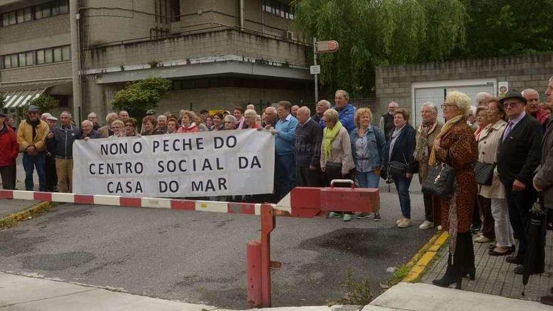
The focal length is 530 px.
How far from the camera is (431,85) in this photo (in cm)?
1819

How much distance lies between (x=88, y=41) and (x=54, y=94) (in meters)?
4.90

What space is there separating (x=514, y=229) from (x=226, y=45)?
67.3ft

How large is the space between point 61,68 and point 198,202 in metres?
31.1

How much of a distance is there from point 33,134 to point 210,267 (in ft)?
22.7

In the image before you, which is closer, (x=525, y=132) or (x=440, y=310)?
(x=440, y=310)

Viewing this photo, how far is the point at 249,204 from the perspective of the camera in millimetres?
5305

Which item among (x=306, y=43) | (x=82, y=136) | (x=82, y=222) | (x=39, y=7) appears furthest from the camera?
(x=39, y=7)

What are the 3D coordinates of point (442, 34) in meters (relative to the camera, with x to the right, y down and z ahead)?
(7.86, -5.71, 25.25)

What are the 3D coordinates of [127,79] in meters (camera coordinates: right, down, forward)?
(-7.80, -3.99, 28.02)

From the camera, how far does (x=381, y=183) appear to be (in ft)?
41.4

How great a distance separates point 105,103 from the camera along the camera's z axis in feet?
98.1

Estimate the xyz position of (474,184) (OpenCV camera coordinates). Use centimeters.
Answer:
(196, 29, 529)

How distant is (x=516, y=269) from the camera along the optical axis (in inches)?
221

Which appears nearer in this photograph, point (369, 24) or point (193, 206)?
point (193, 206)

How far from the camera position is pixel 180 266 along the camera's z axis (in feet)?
21.4

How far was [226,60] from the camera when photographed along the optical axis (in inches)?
976

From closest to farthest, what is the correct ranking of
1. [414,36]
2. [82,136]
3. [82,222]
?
[82,222] → [82,136] → [414,36]

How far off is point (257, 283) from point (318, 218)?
3.84m

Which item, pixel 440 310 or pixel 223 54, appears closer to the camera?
pixel 440 310

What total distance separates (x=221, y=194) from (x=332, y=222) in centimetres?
202

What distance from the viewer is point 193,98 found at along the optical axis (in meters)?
28.0

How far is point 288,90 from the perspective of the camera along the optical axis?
3178 centimetres
